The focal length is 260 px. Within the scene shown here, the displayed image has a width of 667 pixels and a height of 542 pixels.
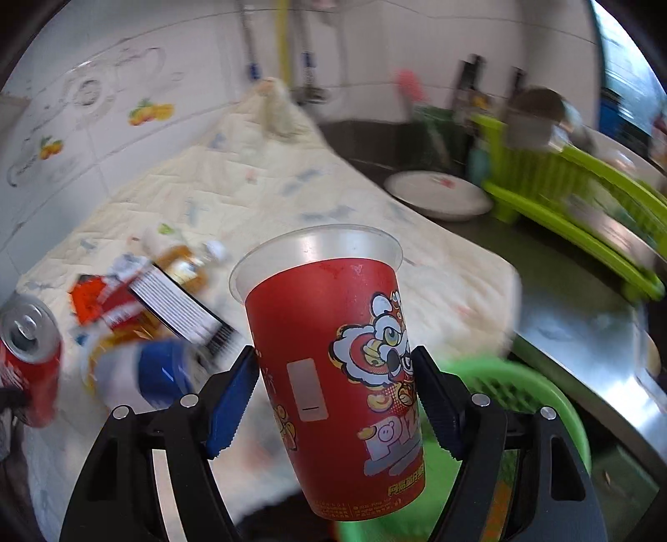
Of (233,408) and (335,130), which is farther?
(335,130)

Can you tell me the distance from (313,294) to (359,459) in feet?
0.20

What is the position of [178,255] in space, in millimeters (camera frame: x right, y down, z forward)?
(-182, -33, 264)

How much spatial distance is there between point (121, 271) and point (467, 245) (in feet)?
1.52

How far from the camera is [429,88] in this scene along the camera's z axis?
0.56 metres

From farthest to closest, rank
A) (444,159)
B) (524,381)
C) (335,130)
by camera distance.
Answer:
(335,130) > (444,159) > (524,381)

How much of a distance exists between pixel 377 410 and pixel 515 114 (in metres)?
0.44

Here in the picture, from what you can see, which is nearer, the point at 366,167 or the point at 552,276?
the point at 552,276

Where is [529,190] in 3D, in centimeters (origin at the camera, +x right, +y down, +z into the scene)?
(31.0, -14.6, 29.6)

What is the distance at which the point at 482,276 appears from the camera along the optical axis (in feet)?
0.83

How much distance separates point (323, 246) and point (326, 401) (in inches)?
2.22

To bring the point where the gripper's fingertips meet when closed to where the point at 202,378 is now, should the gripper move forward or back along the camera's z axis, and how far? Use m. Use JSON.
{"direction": "forward", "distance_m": 0.050}

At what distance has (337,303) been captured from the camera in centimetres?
9.0

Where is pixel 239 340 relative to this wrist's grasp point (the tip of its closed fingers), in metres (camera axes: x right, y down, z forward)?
(-0.095, 0.020, 0.113)

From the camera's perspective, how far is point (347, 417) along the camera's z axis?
0.08 meters

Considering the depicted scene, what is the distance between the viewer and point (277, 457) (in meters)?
0.16

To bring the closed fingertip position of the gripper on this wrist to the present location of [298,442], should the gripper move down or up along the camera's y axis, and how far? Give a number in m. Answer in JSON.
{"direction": "down", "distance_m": 0.023}

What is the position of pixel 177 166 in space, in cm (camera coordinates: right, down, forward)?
(-31.0, -23.5, 40.5)

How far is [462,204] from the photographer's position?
40.0 centimetres

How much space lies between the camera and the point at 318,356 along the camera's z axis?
3.34 inches

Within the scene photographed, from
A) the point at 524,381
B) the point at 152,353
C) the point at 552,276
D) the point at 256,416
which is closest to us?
the point at 152,353

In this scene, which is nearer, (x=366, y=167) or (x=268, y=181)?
(x=268, y=181)

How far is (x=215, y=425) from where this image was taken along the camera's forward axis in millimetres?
65

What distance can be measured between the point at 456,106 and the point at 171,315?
0.81 metres

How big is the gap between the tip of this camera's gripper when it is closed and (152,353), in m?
0.15

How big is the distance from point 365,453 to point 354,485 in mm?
15

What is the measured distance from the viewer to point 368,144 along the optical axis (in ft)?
1.98
